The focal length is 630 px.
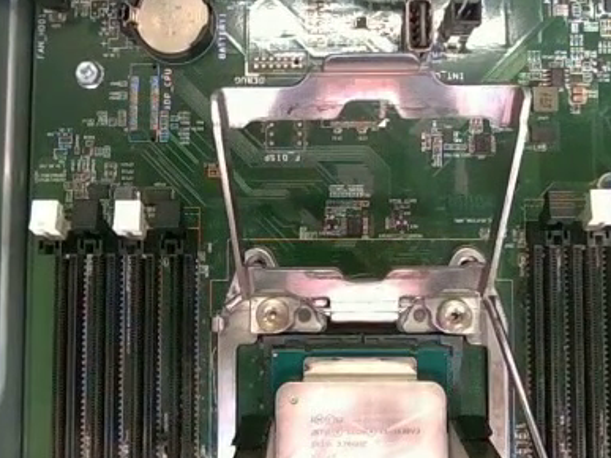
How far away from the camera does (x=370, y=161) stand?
0.17 metres

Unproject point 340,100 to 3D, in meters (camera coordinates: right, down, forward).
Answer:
(0.009, -0.034, 0.164)

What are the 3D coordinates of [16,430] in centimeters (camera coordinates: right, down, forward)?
(-7.6, 5.3, 16.9)

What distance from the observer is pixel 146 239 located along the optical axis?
160mm

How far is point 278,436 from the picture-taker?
15.9 cm

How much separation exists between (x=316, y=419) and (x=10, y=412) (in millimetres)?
80

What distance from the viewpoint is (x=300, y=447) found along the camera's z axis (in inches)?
6.30

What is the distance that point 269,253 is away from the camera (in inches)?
6.59

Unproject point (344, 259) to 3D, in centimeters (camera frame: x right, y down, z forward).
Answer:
(1.1, 0.8, 16.7)

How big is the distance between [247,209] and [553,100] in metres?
0.09

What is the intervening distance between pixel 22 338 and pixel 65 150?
0.05 metres

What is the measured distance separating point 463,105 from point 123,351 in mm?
111

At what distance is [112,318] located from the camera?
6.58 inches

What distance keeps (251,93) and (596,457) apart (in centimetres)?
13.0

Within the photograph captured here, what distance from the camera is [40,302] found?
0.554 feet

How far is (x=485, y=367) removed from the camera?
162 mm

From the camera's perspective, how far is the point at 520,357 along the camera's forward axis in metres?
0.16
